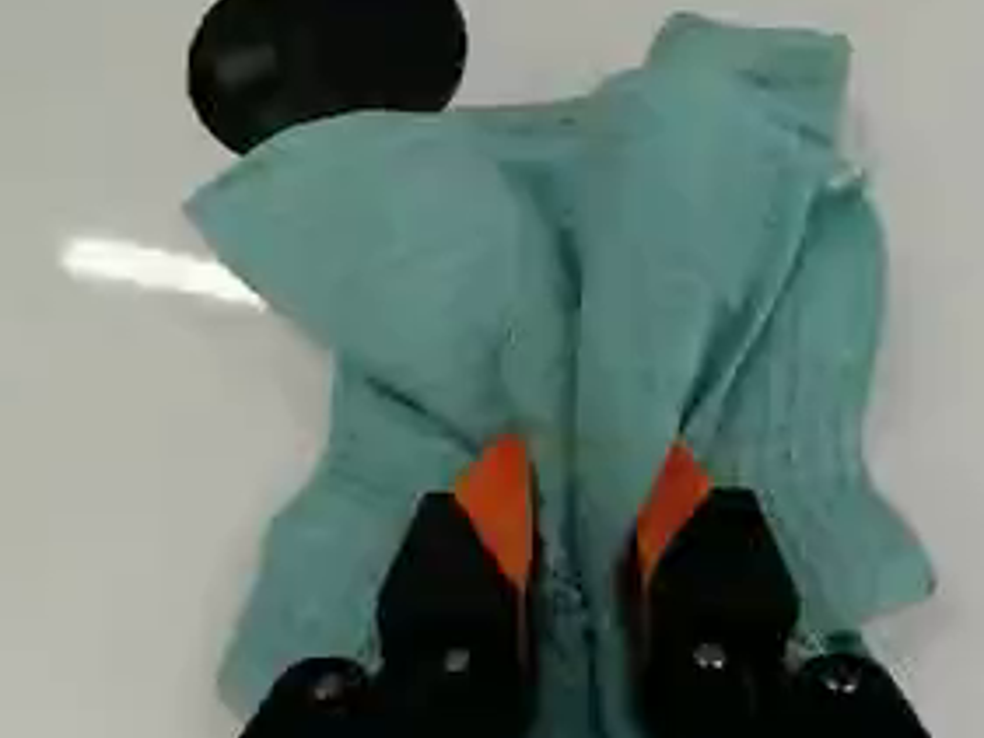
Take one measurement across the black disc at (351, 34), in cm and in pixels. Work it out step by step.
Real size ≈ 8.9 cm
Edge pixels: (186, 70), (459, 11)
Apparent size = √((459 − 186)² + (70 − 11)²) = 279 px
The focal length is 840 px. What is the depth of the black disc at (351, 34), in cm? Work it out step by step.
Distance = focal length × real size / apparent size = 840 × 8.9 / 279 = 26.8 cm
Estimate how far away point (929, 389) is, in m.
0.219
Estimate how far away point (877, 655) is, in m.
0.194
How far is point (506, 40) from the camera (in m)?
0.267
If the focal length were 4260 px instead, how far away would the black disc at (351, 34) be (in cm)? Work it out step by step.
Distance = focal length × real size / apparent size = 4260 × 8.9 / 279 = 135.9 cm
